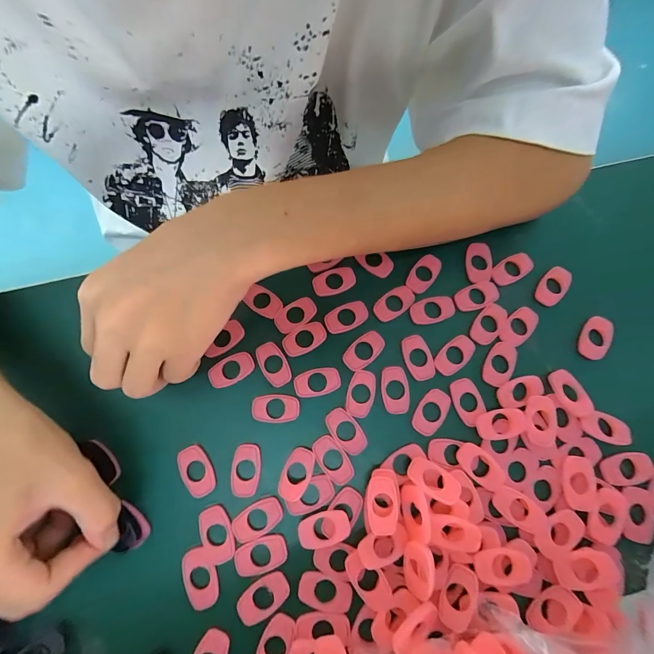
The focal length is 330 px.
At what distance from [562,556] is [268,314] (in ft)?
0.80

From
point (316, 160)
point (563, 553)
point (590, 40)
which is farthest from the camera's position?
point (316, 160)

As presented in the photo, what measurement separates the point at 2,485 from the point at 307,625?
18.1cm

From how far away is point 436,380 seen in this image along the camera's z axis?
0.23 meters

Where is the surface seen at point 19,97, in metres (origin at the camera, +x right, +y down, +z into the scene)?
(-0.179, -0.134, 0.190)

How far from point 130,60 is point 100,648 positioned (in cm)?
35.3

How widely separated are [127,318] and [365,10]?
0.23m

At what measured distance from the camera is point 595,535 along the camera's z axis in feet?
0.66

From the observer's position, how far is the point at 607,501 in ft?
0.68

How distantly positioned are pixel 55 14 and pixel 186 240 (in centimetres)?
13.7

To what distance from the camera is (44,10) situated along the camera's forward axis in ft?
0.55

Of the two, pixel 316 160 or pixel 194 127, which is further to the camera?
pixel 316 160

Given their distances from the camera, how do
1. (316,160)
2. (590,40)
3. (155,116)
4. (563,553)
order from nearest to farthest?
(590,40) → (563,553) → (155,116) → (316,160)

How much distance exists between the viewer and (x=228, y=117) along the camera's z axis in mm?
238

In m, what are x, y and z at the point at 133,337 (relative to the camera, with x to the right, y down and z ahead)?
(-0.101, 0.006, 0.169)

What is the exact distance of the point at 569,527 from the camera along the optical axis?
0.20 m

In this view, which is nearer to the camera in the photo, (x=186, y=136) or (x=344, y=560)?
(x=344, y=560)

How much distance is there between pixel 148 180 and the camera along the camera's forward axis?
0.26 m

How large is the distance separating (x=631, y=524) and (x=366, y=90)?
0.34m

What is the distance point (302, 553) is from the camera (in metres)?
0.20

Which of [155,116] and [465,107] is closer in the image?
[465,107]

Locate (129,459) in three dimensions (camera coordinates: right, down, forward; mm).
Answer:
(-139, 93, 230)

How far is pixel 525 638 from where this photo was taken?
0.18 m
